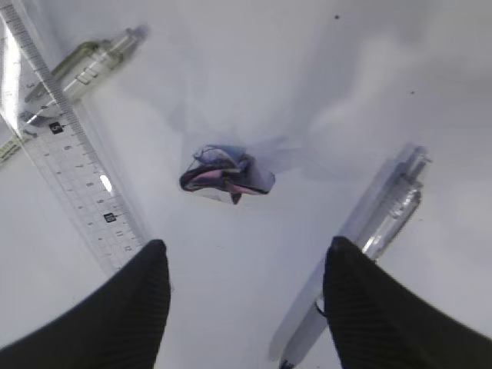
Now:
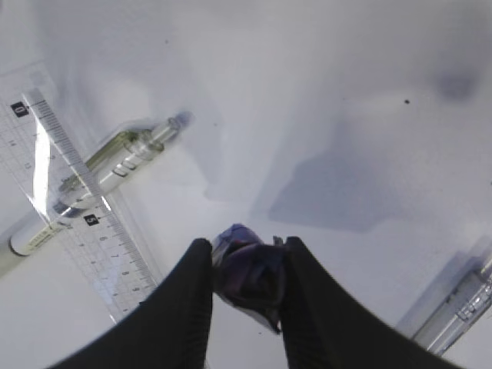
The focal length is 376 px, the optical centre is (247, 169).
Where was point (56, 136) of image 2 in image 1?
[22, 40]
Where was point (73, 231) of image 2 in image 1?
[38, 140]
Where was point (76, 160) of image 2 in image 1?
[41, 65]
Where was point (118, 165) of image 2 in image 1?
[81, 72]
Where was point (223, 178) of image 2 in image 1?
[180, 89]
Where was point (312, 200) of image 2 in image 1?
[261, 110]
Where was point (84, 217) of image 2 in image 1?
[49, 126]
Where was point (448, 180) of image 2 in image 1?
[378, 88]
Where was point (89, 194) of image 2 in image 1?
[53, 101]
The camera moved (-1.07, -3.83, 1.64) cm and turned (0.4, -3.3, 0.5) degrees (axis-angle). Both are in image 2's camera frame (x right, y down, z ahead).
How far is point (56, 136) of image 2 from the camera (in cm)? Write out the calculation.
Match in image 1: (22, 40)
Lens distortion: small
Corrected for the turn = (22, 40) rotated by (-0.4, 3.3, -0.5) degrees = (50, 49)
Shift in y = 49 - 136 = -87 px
Pixels from centre = 49 - 169 = -120 px
Depth = (focal length * move down - pixels from centre * move ahead) / shift = (376 * (-3.83) - (-120) * 1.64) / (-87) = (-1440.08 - (-196.8)) / (-87) = -1243.28 / (-87) = 14.3 cm
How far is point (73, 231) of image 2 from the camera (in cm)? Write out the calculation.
Match in image 1: (38, 140)
Lens distortion: small
Corrected for the turn = (38, 140) rotated by (-0.4, 3.3, -0.5) degrees = (65, 145)
Shift in y = 145 - 231 = -86 px
Pixels from centre = 145 - 169 = -24 px
Depth = (focal length * move down - pixels from centre * move ahead) / shift = (376 * (-3.83) - (-24) * 1.64) / (-86) = (-1440.08 - (-39.36)) / (-86) = -1400.72 / (-86) = 16.3 cm
